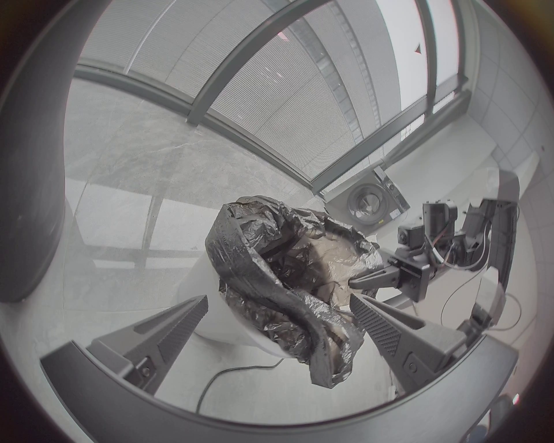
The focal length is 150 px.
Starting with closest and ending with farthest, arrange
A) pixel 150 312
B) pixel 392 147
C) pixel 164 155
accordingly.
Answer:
pixel 150 312
pixel 164 155
pixel 392 147

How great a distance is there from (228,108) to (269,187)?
1.902 feet

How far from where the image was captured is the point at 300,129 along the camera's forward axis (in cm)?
111.0

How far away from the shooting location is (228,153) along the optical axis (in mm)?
778

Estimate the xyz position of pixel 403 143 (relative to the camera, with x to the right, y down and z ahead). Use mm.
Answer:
(1543, -957, 1351)

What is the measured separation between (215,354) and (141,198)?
0.410m

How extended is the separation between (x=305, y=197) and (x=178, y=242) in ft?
4.154

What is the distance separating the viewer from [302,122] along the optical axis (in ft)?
3.445

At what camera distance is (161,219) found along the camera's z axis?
32.1cm

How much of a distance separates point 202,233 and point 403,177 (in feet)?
6.768

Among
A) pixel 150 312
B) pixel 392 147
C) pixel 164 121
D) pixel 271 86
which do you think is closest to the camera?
pixel 150 312

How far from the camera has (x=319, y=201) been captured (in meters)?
1.825

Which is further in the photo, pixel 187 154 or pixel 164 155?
pixel 187 154

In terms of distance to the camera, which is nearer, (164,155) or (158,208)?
(158,208)

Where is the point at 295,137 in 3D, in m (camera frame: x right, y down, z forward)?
(0.159, -0.724, 1.166)

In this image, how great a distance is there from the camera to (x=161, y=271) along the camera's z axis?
0.262 metres

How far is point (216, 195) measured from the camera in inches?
20.68

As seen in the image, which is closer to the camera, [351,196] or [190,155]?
[190,155]

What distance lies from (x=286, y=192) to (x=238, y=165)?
44.2 centimetres

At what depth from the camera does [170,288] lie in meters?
0.257

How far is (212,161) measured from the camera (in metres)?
0.622

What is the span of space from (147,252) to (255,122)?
1031 millimetres

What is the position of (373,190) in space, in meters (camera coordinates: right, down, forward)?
(1.047, -0.338, 1.429)
